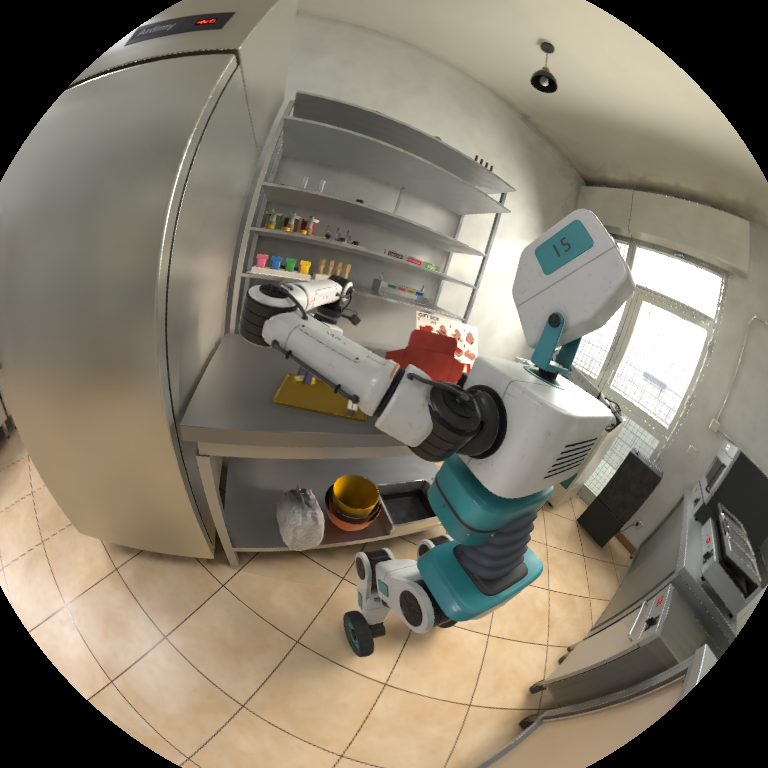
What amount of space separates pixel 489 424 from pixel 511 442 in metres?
0.044

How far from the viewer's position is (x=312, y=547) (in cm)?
90.6

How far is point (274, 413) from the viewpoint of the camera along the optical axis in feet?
2.102

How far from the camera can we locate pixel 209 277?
26.44 inches

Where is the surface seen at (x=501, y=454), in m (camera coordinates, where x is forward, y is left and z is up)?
(0.342, -0.169, -0.102)

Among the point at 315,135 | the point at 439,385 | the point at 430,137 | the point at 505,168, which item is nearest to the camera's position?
the point at 439,385

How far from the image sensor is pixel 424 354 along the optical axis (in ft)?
2.762

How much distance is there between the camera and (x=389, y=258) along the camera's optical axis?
1.166 meters

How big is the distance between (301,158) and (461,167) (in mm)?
896

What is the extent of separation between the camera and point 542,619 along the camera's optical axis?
827 mm

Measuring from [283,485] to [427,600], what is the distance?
37.84 inches

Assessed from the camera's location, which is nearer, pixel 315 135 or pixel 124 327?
pixel 124 327

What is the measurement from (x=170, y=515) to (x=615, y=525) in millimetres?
2692

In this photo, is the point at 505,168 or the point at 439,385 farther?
the point at 505,168

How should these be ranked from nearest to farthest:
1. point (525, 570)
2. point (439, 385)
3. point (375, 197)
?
1. point (439, 385)
2. point (525, 570)
3. point (375, 197)

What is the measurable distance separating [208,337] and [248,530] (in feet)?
2.604

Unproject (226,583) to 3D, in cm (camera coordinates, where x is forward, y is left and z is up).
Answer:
(75.1, 68.2, -86.3)

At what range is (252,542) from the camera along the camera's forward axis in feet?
2.733

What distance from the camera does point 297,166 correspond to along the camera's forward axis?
1.075 metres

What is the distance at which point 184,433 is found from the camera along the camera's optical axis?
0.488m

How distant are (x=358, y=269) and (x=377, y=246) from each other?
7.63 inches

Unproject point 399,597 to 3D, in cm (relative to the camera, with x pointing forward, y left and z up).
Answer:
(48.5, -3.8, -51.6)

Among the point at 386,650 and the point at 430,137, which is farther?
the point at 430,137
